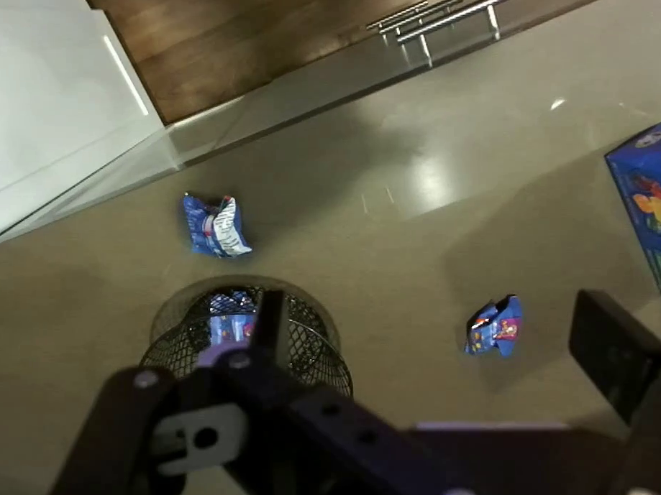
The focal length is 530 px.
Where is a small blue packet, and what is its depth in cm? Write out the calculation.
Position in the image: (213, 221)
Edge pixels: (189, 229), (240, 219)
Size in pixels = √((240 - 189)² + (229 - 219)²) = 52 px
Actual size ≈ 4.7 cm
Depth = focal length · actual size / size in pixels = 530 · 4.7 / 52 = 47.9 cm
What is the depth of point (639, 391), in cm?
12.8
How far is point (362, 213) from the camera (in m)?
0.512
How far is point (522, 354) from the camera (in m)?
0.579
